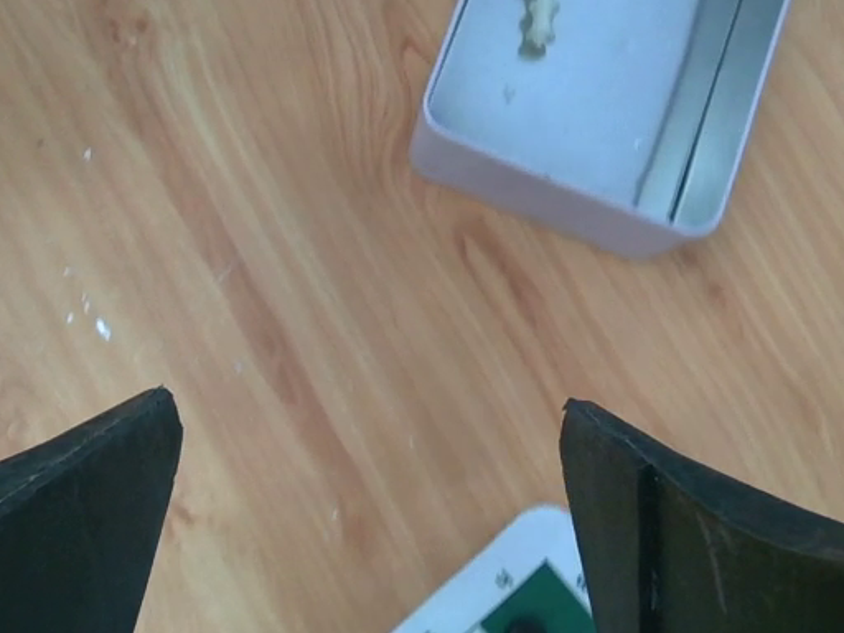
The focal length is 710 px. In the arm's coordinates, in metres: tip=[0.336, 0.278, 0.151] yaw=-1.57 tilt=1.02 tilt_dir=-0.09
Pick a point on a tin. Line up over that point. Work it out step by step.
Tin: at (627, 83)
Spot straight below the gripper: (340, 416)
Offset right in the image ≈ 0.124 m
Offset up in the image ≈ 0.142 m
Image right, in the arm's axes = (cos(yaw), sin(yaw)) = (cos(-1.57), sin(-1.57)) = (0.001, -1.000)
Image up, in the arm's axes = (-sin(yaw), cos(yaw)) = (1.000, 0.001)
Move = offset right * image right + offset up * image up = 0.124 * (0.001, -1.000) + 0.142 * (1.000, 0.001) = (0.142, -0.124) m
Goal = tip + move = (0.336, 0.278) + (0.142, -0.124) = (0.478, 0.154) m
Distance to move = sqrt(0.142^2 + (-0.124)^2) = 0.189 m
Lined up before the move (within 0.02 m)? 0.189 >= 0.02, so no
